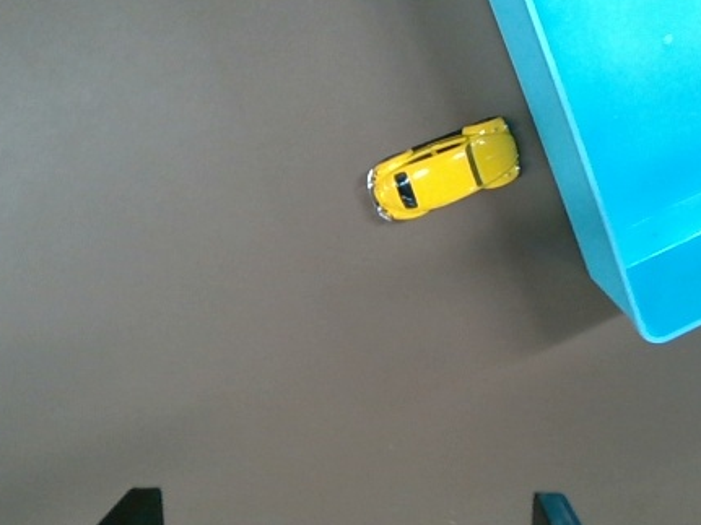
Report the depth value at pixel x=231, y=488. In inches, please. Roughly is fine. 21 inches
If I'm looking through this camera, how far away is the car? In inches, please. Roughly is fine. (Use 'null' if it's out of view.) 17 inches
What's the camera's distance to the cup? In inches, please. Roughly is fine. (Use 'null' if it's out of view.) null
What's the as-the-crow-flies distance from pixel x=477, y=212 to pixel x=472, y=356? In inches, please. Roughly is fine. 5 inches
